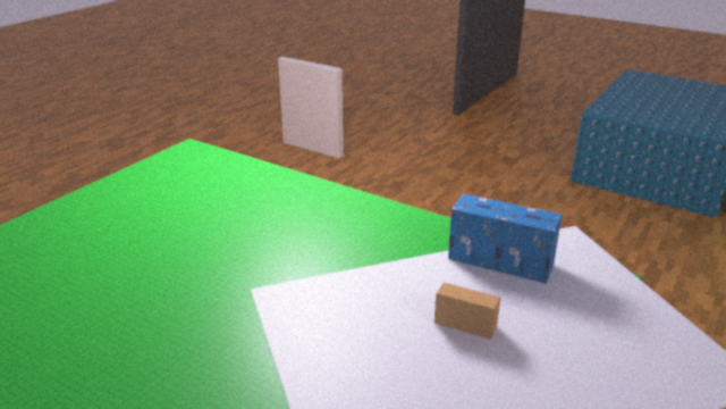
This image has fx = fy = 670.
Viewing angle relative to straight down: 61 deg
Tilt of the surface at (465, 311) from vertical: 0 deg
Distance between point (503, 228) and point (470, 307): 163 millimeters
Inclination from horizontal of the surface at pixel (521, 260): 90 deg
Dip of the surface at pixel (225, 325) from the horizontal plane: 0 deg
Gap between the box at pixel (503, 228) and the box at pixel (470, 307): 129 millimeters
